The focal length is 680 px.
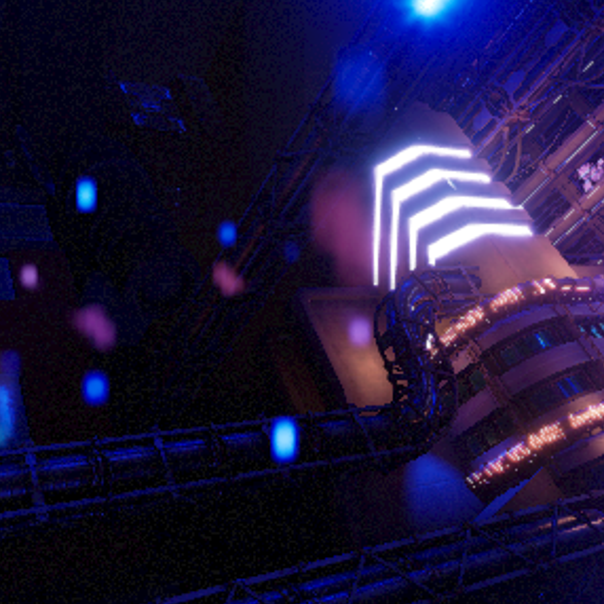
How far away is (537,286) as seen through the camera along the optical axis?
140 feet

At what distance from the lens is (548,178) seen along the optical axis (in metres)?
62.5

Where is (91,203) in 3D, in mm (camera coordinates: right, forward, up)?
(-16534, 50544, 7692)

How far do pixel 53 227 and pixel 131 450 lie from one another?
114ft

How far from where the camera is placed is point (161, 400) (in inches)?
1523

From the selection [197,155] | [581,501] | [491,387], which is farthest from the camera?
[197,155]

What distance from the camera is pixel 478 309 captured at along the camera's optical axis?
140 ft

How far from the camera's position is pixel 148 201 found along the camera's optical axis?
4981 cm

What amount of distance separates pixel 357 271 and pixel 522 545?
27.5 metres

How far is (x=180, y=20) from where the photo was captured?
240 ft

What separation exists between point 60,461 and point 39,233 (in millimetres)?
23381

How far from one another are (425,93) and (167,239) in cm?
2858

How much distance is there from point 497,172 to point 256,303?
111 feet

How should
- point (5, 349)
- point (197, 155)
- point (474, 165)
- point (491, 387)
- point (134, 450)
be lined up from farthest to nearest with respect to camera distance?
point (197, 155), point (474, 165), point (491, 387), point (5, 349), point (134, 450)

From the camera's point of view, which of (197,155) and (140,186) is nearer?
(140,186)

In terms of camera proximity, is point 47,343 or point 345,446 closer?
point 345,446

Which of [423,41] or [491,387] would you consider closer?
[423,41]

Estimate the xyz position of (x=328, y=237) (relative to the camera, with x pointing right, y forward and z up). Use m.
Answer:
(1.59, 54.18, 5.05)

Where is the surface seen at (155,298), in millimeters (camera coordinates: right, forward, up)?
(-10651, 47009, 239)

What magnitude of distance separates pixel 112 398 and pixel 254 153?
33198mm

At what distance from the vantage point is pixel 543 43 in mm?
56753

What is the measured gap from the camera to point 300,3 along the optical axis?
78925 millimetres

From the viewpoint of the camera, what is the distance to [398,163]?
165 ft
